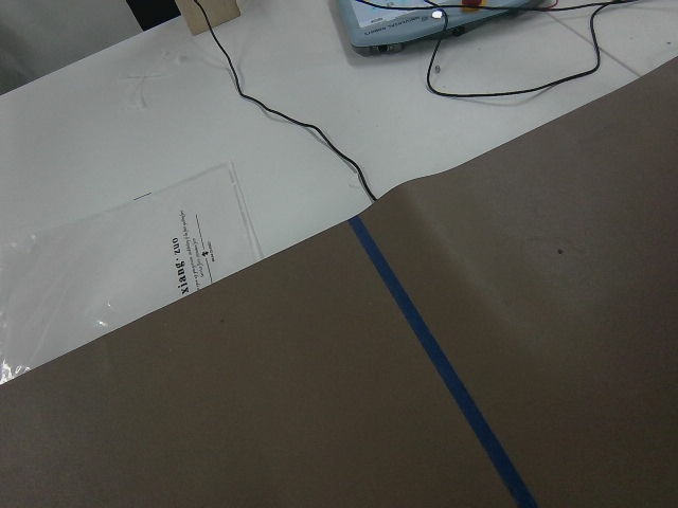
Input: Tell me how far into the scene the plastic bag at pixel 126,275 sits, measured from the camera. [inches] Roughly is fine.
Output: Its depth is about 23 inches.
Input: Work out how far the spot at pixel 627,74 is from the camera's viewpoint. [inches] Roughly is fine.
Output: Somewhere near 24 inches.
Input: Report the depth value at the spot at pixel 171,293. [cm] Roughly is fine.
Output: 55 centimeters, roughly.
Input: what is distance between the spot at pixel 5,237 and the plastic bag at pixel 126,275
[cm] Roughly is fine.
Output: Best guess: 22 centimeters.
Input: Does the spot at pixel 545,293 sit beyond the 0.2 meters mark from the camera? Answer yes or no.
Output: yes
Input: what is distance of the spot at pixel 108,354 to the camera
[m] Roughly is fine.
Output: Around 0.40 meters.
